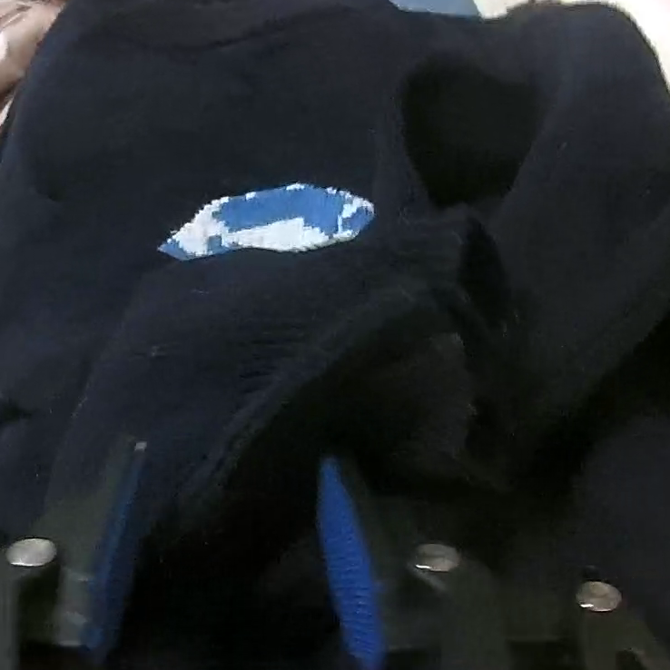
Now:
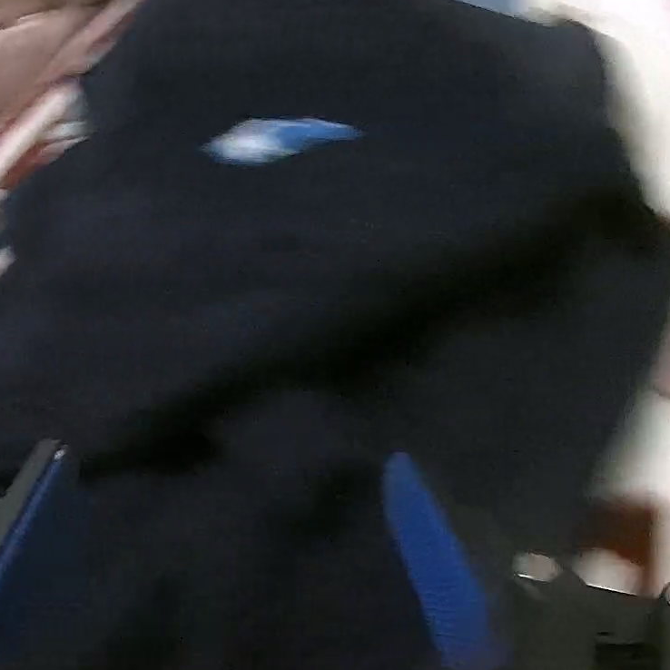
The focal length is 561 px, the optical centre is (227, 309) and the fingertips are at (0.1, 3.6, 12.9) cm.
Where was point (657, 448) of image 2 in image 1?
out of view
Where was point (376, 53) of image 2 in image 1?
[338, 82]
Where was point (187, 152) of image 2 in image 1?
[127, 256]
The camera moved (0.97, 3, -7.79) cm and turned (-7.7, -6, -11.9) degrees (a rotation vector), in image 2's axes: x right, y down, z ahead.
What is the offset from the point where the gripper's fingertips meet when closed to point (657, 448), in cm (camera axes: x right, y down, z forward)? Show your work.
In image 1: out of view, so can't triangulate
Depth by eye ~ 13.7 cm
Right of the camera ~ 13.9 cm
Down from the camera ~ 4.5 cm
From the fingertips = (right, down, depth) - fingertips = (13.9, 4.5, 13.7) - (0.1, 3.6, 12.9) = (13.8, 0.9, 0.8) cm
Would closing now pinch that exact spot? no
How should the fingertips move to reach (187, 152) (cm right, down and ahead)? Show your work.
In image 1: (127, 256)
Lens distortion: too large to triangulate
Depth by eye ~ 34.1 cm
Right of the camera ~ -2.5 cm
Down from the camera ~ -9.8 cm
From the fingertips = (right, down, depth) - fingertips = (-2.5, -9.8, 34.1) - (0.1, 3.6, 12.9) = (-2.6, -13.4, 21.2) cm
Would closing now pinch that exact spot? no
